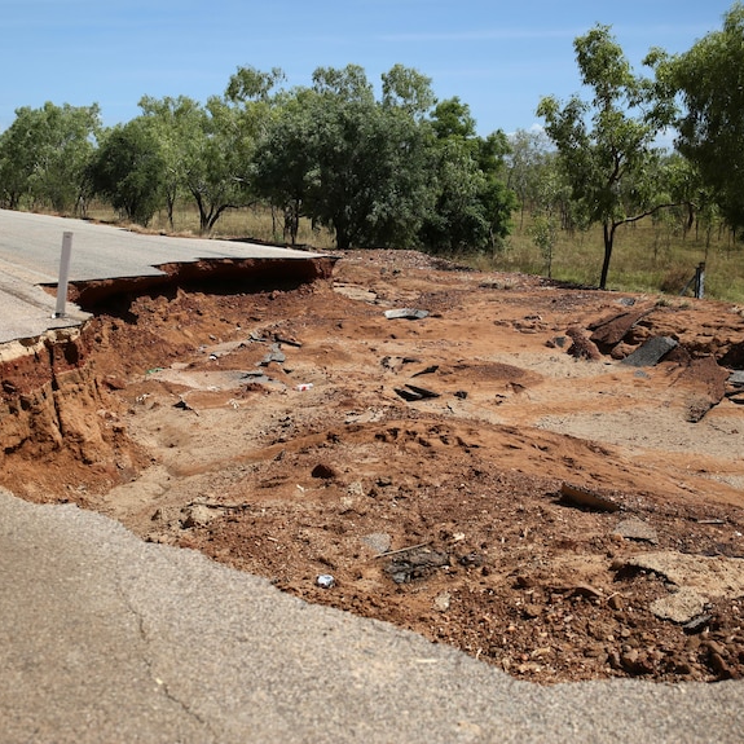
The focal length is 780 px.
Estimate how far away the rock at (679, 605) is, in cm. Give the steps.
Endpoints: (658, 617), (703, 595)
True size ≈ 26.4 cm
Size in the image = √((703 - 658)² + (617 - 595)²) = 50 px
Depth = focal length × true size / size in the image = 780 × 26.4 / 50 = 411.8 cm
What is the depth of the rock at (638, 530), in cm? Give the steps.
Endpoints: (613, 530), (657, 537)
True size ≈ 31.7 cm
Size in the image = √((657 - 613)² + (537 - 530)²) = 45 px
Depth = focal length × true size / size in the image = 780 × 31.7 / 45 = 549.5 cm
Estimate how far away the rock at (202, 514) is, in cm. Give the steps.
Endpoints: (184, 516), (221, 513)
True size ≈ 27.5 cm
Size in the image = √((221 - 184)² + (516 - 513)²) = 37 px
Depth = focal length × true size / size in the image = 780 × 27.5 / 37 = 579.7 cm
